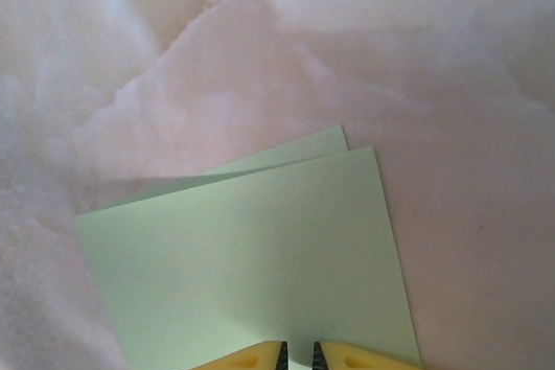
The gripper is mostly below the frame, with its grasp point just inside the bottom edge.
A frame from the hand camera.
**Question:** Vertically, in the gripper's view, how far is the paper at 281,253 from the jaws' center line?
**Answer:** Up: 2.4 cm

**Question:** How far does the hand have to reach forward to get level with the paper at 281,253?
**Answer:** Approx. 0.7 cm

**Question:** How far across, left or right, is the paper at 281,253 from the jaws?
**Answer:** Left: 0.5 cm

